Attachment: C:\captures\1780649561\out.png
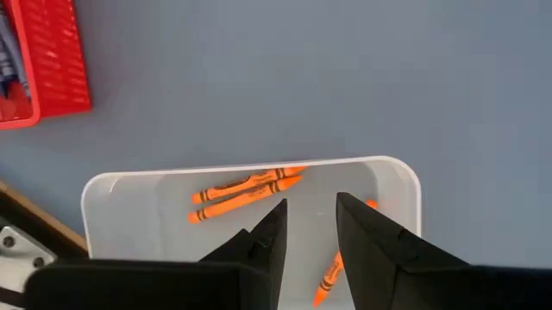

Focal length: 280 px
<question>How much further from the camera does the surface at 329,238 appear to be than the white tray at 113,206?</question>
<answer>About 30 mm.</answer>
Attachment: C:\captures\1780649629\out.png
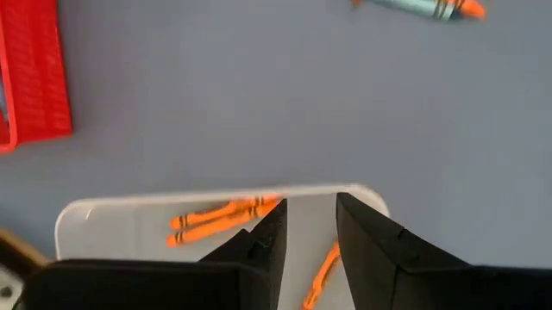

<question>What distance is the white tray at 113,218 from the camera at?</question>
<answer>About 202 mm.</answer>
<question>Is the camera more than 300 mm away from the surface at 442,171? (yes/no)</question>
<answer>No.</answer>
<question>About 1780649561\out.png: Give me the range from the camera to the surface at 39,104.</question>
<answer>About 170 mm.</answer>
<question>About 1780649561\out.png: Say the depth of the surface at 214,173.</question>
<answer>About 216 mm.</answer>
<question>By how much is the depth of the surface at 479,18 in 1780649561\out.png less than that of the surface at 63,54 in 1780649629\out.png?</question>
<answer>43 mm.</answer>
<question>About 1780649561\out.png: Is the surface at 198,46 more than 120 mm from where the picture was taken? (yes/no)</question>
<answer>Yes.</answer>
